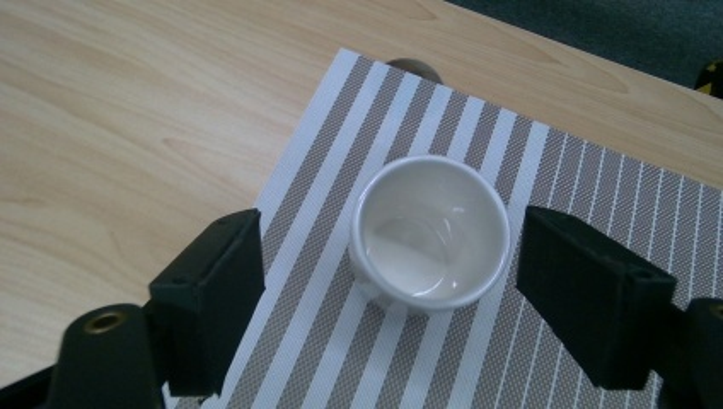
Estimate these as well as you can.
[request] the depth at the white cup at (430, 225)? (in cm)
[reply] 20.1
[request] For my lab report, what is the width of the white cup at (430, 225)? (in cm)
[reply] 6.2
